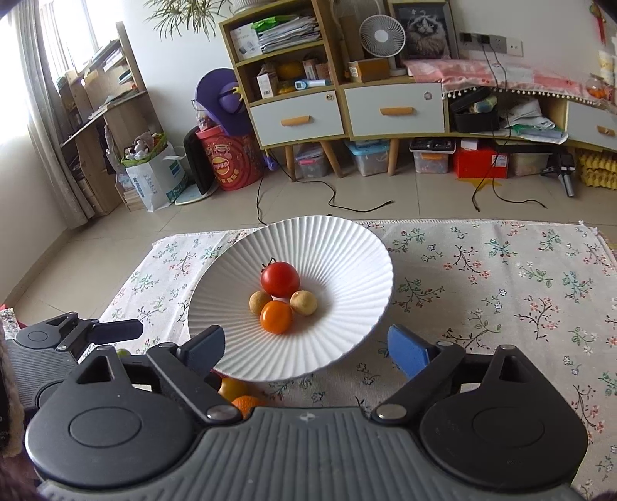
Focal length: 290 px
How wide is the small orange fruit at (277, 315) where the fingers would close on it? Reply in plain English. Something like 31 mm.
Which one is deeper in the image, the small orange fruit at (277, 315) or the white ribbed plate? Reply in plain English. My answer is the white ribbed plate.
